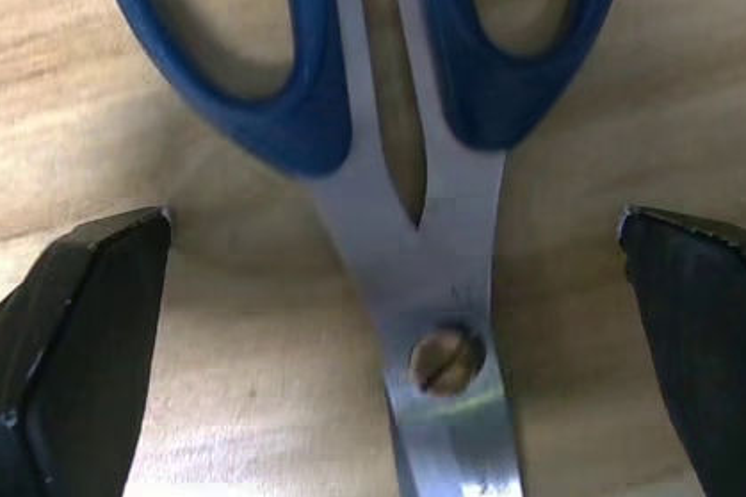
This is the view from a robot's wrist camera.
**Tell me how wide the pivot is. I need it in mm.**
12 millimeters

**From the camera, how far is the pivot, in mm?**
104 millimeters

